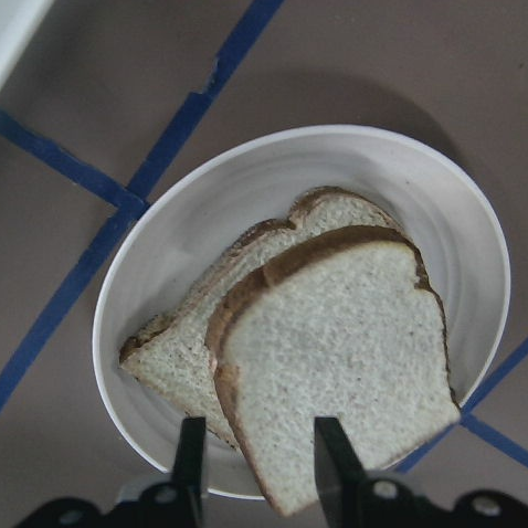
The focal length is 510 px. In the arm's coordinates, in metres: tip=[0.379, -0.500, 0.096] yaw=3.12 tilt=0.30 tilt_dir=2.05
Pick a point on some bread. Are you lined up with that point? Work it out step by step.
Bread: at (334, 329)
Spot straight below the gripper: (232, 360)
Error right in the picture ≈ 0.044 m
Error up in the picture ≈ 0.007 m
Picture right, in the arm's axes = (cos(yaw), sin(yaw)) = (cos(3.12), sin(3.12)) = (-1.000, 0.022)
Picture up, in the arm's axes = (-sin(yaw), cos(yaw)) = (-0.022, -1.000)
Move = error right × picture right + error up × picture up = 0.044 × (-1.000, 0.022) + 0.007 × (-0.022, -1.000) = (-0.044, -0.006) m
Goal = tip + move = (0.379, -0.500) + (-0.044, -0.006) = (0.335, -0.506) m
Length of the move = √((-0.044)² + (-0.006)²) = 0.044 m
Lined up (within 0.02 m)? 0.044 ≥ 0.02, so no
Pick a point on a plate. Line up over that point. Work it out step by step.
Plate: at (250, 185)
Spot straight below the gripper: (232, 360)
Error right in the picture ≈ 0.015 m
Error up in the picture ≈ 0.063 m
Picture right, in the arm's axes = (cos(yaw), sin(yaw)) = (cos(3.12), sin(3.12)) = (-1.000, 0.022)
Picture up, in the arm's axes = (-sin(yaw), cos(yaw)) = (-0.022, -1.000)
Move = error right × picture right + error up × picture up = 0.015 × (-1.000, 0.022) + 0.063 × (-0.022, -1.000) = (-0.016, -0.063) m
Goal = tip + move = (0.379, -0.500) + (-0.016, -0.063) = (0.363, -0.563) m
Length of the move = √((-0.016)² + (-0.063)²) = 0.065 m
Lined up to begin with (within 0.02 m)? 0.065 ≥ 0.02, so no
